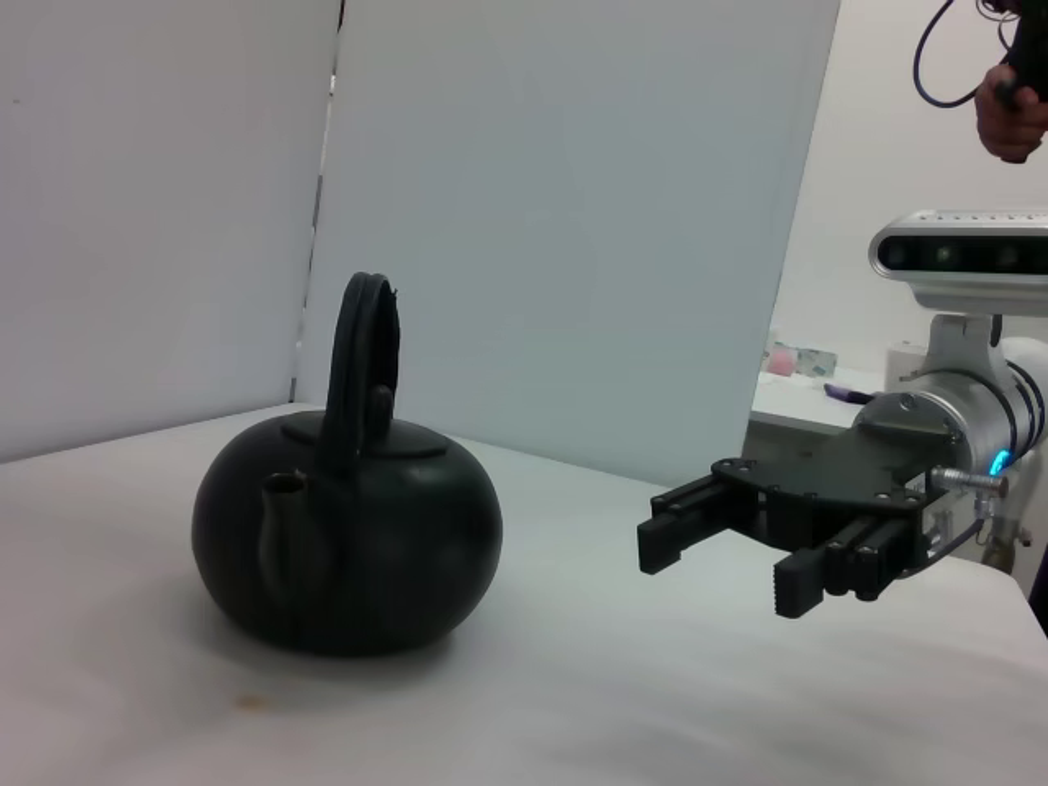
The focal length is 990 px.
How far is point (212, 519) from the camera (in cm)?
41.1
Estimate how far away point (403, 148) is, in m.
0.85
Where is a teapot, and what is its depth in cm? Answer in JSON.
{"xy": [347, 524], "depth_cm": 38.7}
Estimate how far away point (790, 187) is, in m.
0.76
